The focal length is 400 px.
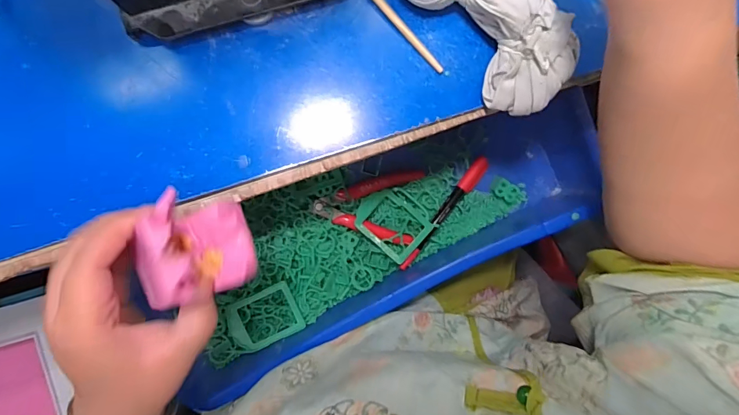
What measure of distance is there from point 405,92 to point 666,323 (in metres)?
0.211

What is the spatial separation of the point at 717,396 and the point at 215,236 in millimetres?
267

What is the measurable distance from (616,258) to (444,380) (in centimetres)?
15.3

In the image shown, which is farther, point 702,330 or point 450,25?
point 450,25

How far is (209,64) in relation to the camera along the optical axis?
272 millimetres

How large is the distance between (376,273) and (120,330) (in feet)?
0.783

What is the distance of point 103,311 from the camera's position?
201mm

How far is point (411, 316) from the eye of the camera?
1.254 ft

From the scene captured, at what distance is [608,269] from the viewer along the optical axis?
298 mm

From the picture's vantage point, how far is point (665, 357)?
0.723 ft

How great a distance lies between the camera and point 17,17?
0.260 meters

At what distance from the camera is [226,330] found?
15.54 inches

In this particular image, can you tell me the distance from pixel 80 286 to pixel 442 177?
312 millimetres

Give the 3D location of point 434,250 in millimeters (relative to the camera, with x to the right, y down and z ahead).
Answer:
(67, 44, 421)

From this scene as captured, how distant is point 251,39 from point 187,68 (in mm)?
50

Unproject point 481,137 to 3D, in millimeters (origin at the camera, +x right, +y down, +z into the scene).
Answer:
(112, -71, 407)

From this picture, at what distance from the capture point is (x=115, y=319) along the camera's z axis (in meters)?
0.209

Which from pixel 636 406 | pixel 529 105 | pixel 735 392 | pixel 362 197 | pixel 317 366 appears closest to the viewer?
pixel 735 392

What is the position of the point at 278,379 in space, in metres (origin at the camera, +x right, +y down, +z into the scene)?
(-0.075, 0.142, 0.333)

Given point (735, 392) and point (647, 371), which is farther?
point (647, 371)

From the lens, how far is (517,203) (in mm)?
422

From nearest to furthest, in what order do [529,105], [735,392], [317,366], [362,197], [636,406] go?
[735,392] < [636,406] < [529,105] < [317,366] < [362,197]

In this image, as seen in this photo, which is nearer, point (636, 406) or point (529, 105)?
point (636, 406)
